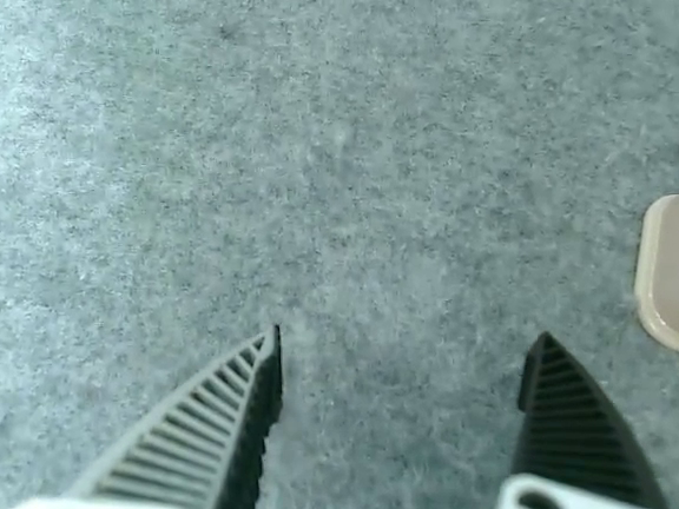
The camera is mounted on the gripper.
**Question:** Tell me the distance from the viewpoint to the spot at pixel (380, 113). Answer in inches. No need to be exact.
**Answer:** approximately 8 inches

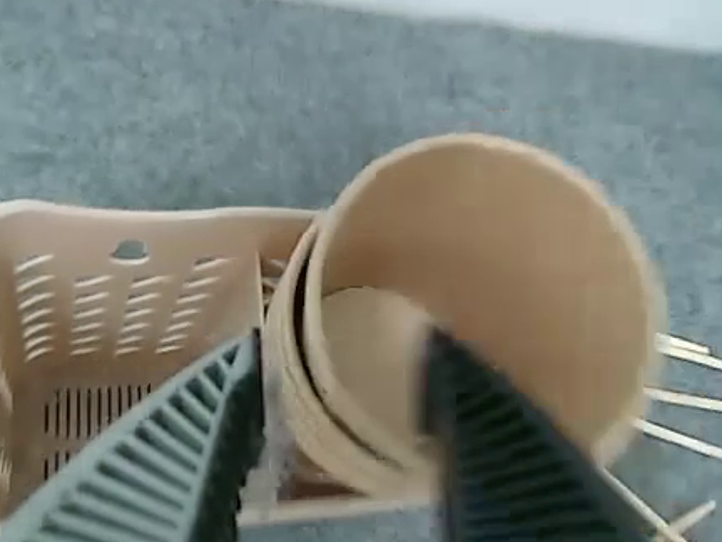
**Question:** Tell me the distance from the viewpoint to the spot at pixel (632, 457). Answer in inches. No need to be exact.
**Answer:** approximately 16 inches

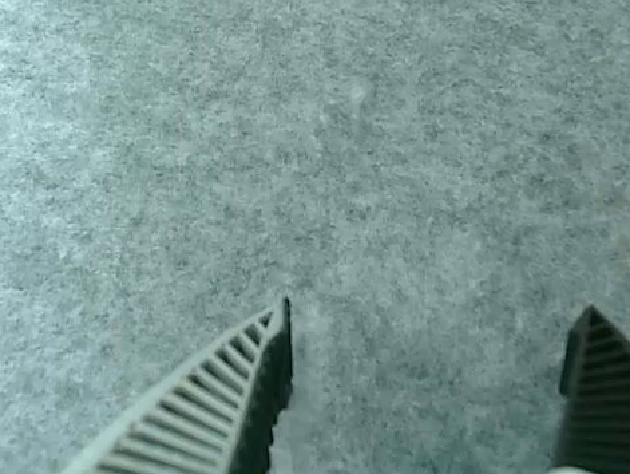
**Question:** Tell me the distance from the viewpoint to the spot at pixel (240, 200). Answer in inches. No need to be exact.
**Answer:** approximately 7 inches

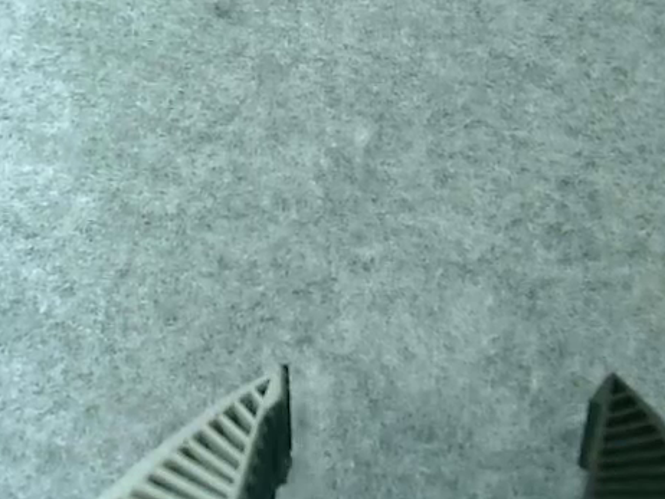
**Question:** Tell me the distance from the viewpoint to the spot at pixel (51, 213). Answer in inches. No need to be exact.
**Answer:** approximately 7 inches

